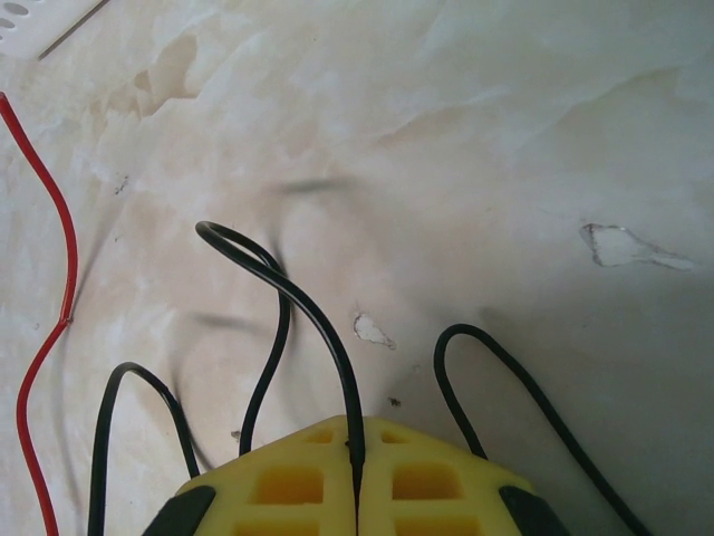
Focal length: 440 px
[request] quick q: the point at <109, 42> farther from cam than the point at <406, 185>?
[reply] yep
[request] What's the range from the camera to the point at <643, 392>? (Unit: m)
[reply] 0.069 m
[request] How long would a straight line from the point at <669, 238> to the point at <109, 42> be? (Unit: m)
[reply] 0.221 m
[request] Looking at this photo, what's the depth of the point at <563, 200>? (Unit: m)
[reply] 0.079 m
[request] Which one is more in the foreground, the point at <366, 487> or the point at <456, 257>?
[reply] the point at <366, 487>
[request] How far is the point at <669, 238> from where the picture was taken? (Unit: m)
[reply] 0.070 m
